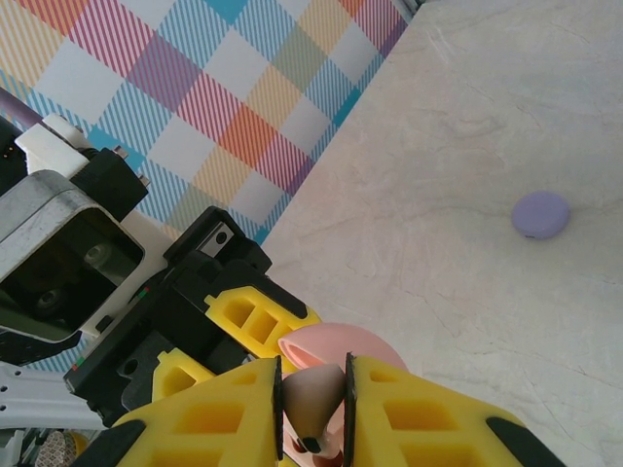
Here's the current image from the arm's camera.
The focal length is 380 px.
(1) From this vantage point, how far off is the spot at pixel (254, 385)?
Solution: About 0.075 m
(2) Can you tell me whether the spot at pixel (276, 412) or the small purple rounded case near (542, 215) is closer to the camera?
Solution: The spot at pixel (276, 412)
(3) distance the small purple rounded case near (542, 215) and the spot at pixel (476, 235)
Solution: About 0.075 m
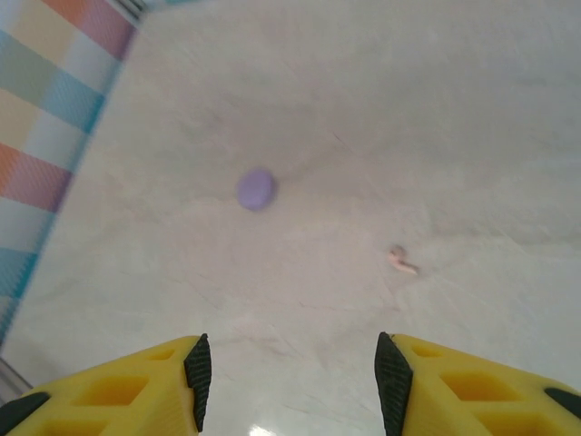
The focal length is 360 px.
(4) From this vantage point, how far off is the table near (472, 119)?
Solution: About 0.347 m
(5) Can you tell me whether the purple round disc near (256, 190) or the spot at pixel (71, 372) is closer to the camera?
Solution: The purple round disc near (256, 190)
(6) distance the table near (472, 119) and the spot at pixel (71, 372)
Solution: About 0.611 m
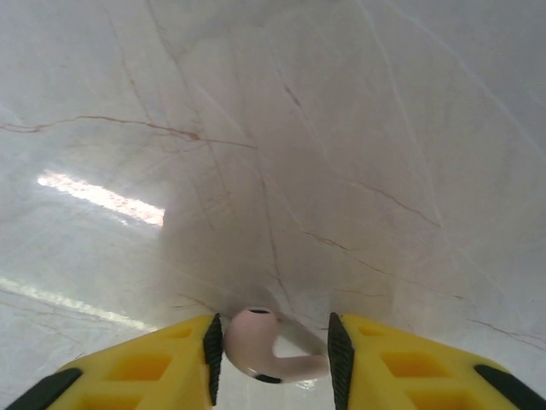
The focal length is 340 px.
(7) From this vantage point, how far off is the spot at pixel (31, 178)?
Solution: About 0.080 m
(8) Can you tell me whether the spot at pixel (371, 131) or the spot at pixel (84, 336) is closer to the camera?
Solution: The spot at pixel (371, 131)
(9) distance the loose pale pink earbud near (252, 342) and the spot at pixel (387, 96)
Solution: About 0.067 m
